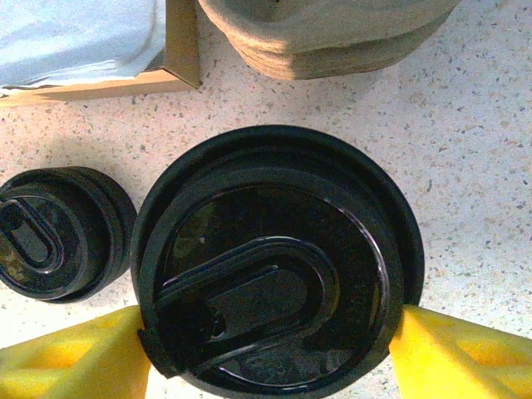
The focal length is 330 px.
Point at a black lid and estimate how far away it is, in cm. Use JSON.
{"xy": [67, 218], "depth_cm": 18.9}
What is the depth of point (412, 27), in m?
0.107
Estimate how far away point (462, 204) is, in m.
0.208
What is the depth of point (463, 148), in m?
0.203
